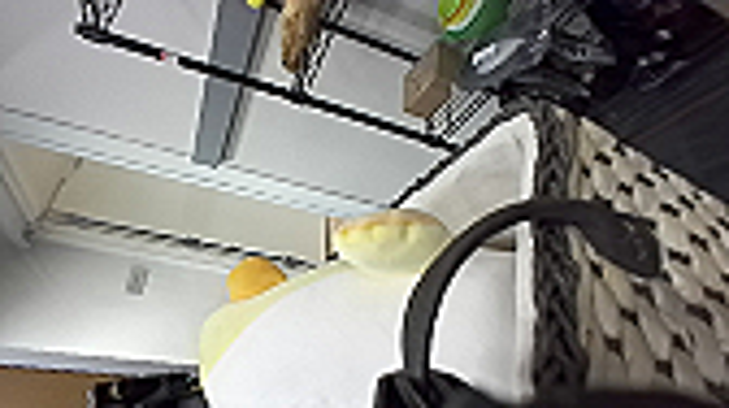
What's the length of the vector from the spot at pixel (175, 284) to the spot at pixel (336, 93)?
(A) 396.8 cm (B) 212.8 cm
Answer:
B
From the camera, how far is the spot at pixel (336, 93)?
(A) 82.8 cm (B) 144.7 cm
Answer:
B
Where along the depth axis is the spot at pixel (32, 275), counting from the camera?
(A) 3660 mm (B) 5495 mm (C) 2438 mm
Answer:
C
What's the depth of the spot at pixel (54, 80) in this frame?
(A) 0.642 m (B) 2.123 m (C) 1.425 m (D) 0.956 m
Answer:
C
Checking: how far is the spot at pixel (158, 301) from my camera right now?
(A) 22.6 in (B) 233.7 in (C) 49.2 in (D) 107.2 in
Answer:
D
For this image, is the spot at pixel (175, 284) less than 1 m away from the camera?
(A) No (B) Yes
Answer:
A
